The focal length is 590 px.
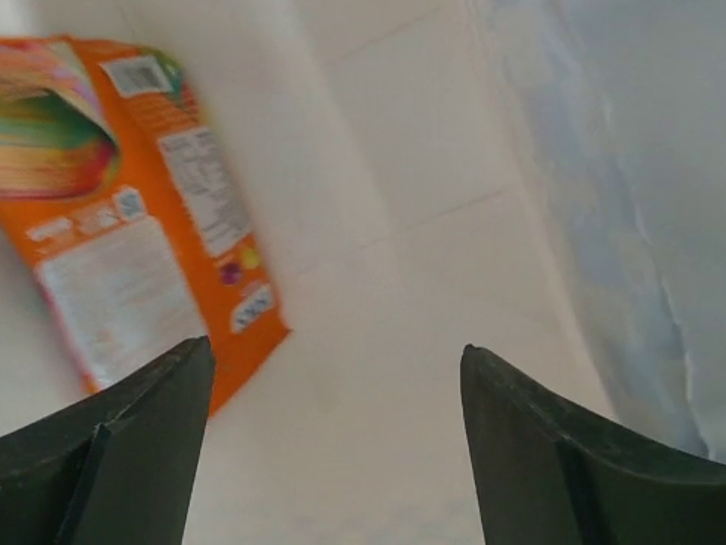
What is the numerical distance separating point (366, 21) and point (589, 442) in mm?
358

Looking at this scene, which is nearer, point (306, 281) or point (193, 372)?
point (193, 372)

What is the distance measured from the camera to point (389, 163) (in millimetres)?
393

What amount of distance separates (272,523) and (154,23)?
293 millimetres

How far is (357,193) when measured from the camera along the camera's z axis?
1.273 ft

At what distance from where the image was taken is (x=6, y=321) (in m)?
0.262

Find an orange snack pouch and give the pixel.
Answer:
(118, 226)

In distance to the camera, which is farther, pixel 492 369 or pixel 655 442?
pixel 492 369

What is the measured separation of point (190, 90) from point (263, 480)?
0.750ft

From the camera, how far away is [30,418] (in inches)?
10.54

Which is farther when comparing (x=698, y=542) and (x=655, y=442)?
(x=655, y=442)

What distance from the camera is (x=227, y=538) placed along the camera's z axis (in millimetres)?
334

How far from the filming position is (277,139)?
353 mm

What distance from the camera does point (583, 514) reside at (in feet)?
0.252

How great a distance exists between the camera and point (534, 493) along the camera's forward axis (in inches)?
3.77

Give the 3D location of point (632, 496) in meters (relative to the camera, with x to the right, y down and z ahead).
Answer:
(0.030, 0.025, 0.065)

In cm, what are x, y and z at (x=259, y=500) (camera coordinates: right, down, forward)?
(-6.3, 13.7, 34.6)
